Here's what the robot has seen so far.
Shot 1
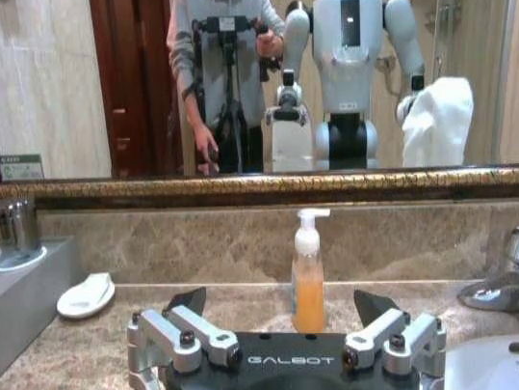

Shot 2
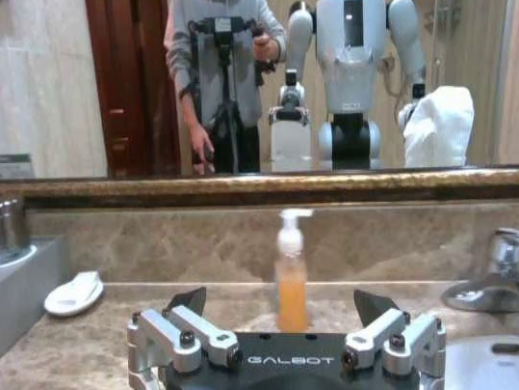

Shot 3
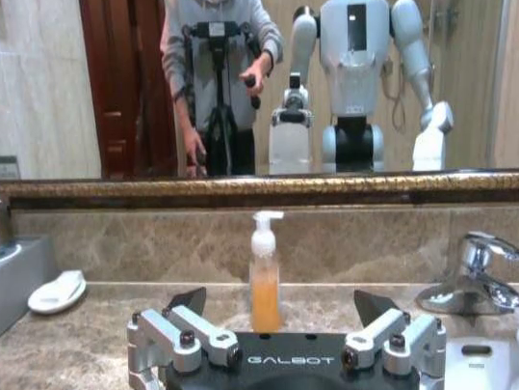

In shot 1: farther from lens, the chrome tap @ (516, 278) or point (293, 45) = Point (293, 45)
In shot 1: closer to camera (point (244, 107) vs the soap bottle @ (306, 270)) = The soap bottle @ (306, 270)
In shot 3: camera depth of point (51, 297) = 49.7 cm
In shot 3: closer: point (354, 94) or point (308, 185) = Point (308, 185)
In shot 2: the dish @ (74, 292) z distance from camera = 49.6 cm
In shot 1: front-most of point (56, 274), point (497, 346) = Point (497, 346)
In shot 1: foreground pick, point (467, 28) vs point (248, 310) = Point (248, 310)
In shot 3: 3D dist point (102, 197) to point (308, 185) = 35.2 cm
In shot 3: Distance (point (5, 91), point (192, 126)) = 56.1 cm
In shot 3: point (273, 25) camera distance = 120.4 cm
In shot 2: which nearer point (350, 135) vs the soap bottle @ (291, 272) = The soap bottle @ (291, 272)
